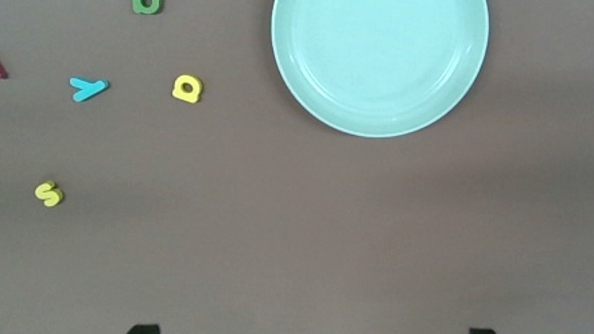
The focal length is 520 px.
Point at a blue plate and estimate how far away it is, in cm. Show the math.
Pixel: (381, 10)
Opposite edges: (272, 26), (488, 26)
Apparent span = 488 − 272 = 216 px
Physical span ≈ 19.6 cm
Distance = focal length × physical span ÷ apparent span = 520 × 19.6 ÷ 216 = 47.2 cm
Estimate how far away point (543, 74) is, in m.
0.516
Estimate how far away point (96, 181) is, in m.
0.539
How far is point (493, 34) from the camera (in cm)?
50.2
